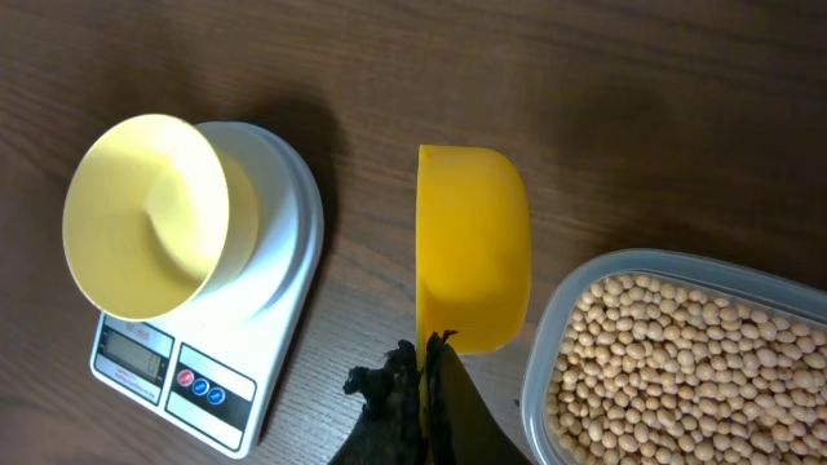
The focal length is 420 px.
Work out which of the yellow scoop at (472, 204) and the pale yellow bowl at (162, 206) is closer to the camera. yellow scoop
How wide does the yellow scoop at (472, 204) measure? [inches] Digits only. 1.2
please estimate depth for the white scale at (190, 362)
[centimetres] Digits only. 29.4
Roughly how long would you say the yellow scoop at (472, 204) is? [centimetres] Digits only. 5.7
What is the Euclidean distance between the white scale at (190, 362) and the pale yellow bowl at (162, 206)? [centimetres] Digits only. 11.1
